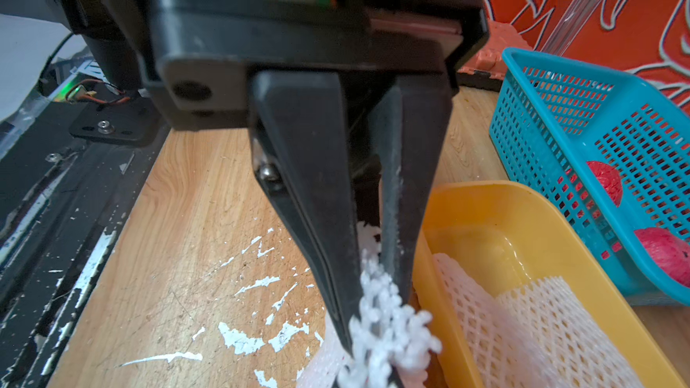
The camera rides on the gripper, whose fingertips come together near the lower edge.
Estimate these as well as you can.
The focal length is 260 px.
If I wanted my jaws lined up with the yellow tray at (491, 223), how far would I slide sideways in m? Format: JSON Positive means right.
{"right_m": 0.146}

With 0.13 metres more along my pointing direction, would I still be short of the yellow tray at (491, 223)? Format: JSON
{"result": true}

